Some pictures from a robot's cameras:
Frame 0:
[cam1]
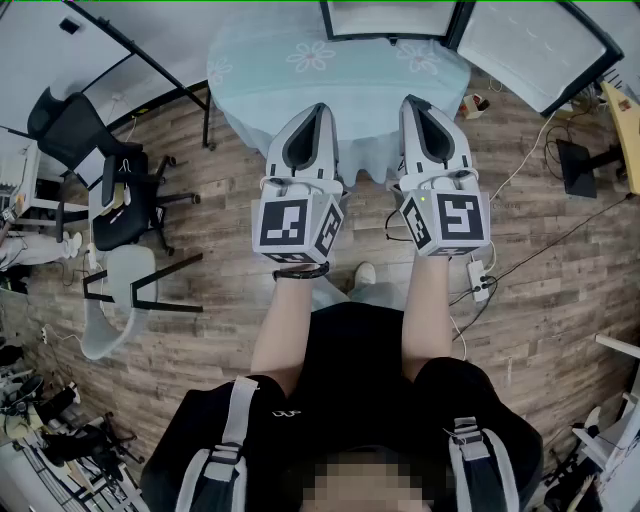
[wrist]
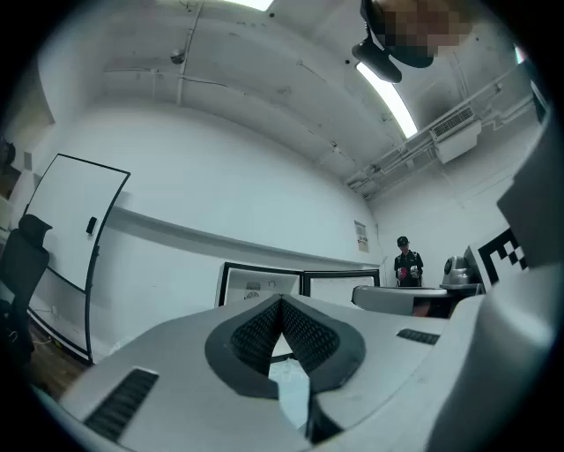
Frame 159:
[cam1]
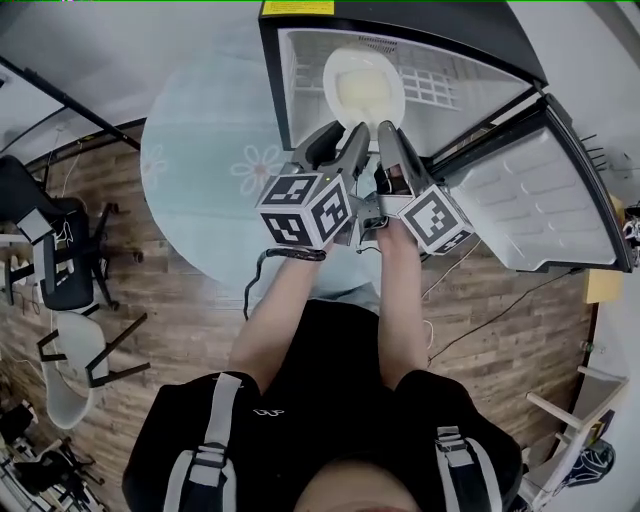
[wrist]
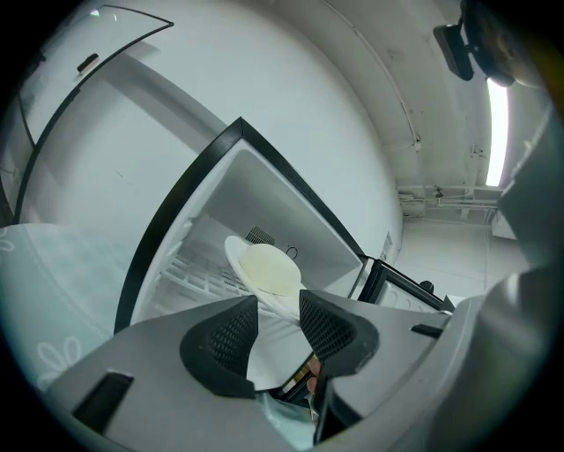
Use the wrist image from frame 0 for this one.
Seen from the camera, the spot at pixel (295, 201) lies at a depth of 1.52 meters.
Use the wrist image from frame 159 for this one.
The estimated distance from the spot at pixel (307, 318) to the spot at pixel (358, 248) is 0.23 meters.
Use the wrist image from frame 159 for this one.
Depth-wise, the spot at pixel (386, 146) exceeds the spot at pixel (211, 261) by 1.01 meters.
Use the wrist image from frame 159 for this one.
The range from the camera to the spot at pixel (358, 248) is 0.27 meters.
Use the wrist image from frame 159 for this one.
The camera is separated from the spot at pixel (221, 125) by 0.51 meters.
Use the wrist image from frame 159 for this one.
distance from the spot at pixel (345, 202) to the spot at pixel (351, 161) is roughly 0.37 meters
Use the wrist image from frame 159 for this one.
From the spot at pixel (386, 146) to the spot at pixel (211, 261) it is 2.15 meters.
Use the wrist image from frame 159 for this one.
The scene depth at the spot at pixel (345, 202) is 0.97 meters.
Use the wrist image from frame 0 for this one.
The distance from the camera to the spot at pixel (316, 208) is 1.66 meters.
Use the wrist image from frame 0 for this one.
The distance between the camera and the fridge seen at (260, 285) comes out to 0.75 meters.
